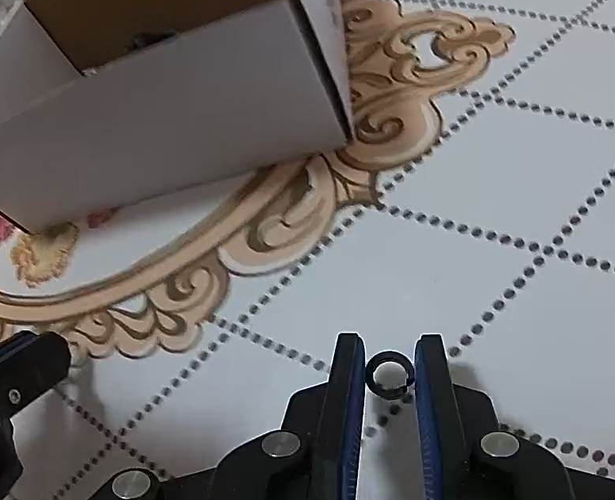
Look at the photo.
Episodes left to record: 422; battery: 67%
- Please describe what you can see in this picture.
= Your black gripper fingers are around a small dark ring above a white patterned surface with dotted lines and tan scrollwork, with an open pale box sitting nearby.
- What distance separates the point at (210, 256) from the camera? Use cm. Number only.
= 18.0
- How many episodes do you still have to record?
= 422 episodes
- distance from camera to the open white cardboard box at pixel (155, 130)? Use cm. Number only.
= 16.8
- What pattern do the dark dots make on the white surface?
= A grid of dotted diamond shapes
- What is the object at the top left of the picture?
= It is an open cardboard box with pale grey or white sides.
